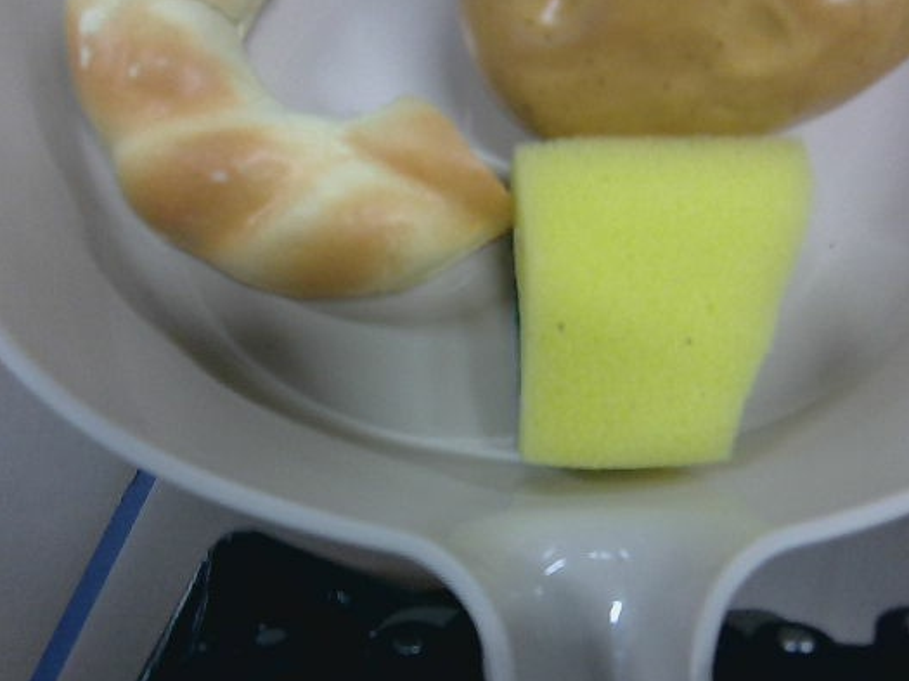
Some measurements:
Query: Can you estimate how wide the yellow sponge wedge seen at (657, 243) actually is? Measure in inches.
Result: 1.8 inches
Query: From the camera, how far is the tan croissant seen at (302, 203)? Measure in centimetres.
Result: 14.6 centimetres
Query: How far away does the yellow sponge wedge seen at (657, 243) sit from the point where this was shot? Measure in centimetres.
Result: 14.1 centimetres
